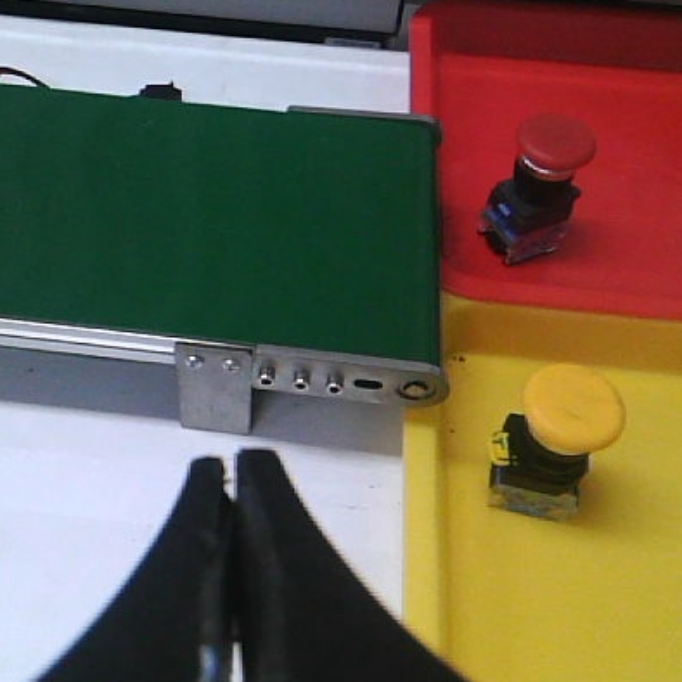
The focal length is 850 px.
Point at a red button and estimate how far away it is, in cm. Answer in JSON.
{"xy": [554, 142], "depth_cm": 41.4}
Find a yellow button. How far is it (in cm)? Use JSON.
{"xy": [573, 407], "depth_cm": 32.6}
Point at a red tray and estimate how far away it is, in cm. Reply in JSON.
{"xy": [677, 238], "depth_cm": 47.6}
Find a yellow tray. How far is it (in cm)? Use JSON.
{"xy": [639, 610], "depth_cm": 35.1}
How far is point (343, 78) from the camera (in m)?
0.56
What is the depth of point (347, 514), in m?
0.38
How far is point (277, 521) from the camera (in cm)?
9.2
